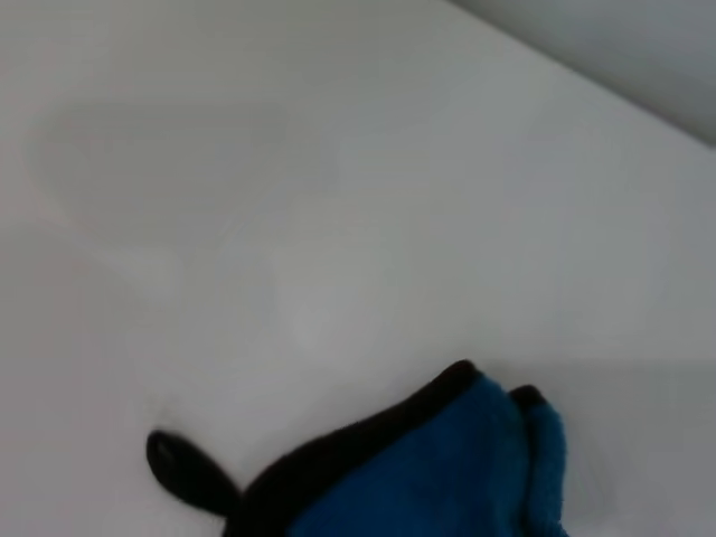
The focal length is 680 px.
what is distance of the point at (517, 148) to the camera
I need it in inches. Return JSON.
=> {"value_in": 10.6}
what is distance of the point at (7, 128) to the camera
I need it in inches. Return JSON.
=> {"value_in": 9.4}
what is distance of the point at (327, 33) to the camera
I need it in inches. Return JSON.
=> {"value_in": 10.6}
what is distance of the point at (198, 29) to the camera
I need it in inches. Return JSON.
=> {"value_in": 10.2}
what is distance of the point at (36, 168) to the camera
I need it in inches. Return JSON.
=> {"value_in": 9.3}
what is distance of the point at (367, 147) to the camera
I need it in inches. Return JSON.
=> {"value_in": 10.1}
